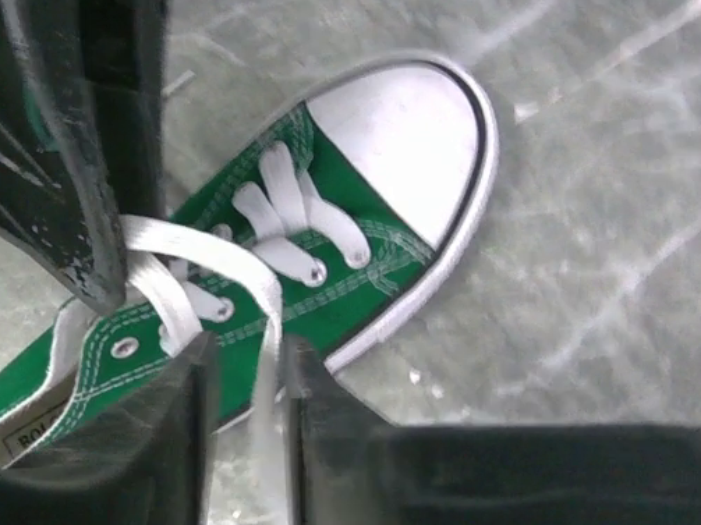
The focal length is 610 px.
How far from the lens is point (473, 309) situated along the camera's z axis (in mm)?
251

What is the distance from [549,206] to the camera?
25.5 centimetres

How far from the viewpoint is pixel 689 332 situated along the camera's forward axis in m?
0.248

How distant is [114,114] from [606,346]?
0.657 ft

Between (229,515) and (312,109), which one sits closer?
(312,109)

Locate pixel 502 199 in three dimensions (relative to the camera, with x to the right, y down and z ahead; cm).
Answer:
(6.1, -2.5, 25.6)

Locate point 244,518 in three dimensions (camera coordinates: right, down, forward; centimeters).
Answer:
(-4.4, 10.6, 24.4)

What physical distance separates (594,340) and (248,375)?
136 millimetres

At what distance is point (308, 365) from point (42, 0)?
0.091 m

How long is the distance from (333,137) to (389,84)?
0.027 metres

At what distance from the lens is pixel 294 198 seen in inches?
8.17

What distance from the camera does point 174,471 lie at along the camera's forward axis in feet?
0.321

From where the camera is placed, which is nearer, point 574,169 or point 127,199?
point 127,199

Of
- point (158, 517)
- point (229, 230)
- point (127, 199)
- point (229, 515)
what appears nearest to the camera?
point (158, 517)

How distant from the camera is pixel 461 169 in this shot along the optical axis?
8.67 inches

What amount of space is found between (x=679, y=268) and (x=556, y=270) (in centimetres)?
4.6

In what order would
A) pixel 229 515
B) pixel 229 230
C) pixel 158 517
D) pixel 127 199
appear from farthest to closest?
pixel 229 515
pixel 229 230
pixel 127 199
pixel 158 517

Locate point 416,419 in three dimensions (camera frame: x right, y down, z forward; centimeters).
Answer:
(2.5, 6.3, 24.7)

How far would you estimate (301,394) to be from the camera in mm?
100

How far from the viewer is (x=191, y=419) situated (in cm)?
11.7

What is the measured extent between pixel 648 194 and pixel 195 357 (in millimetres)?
203

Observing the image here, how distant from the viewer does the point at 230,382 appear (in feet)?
0.711

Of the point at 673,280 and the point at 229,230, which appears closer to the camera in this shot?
the point at 229,230
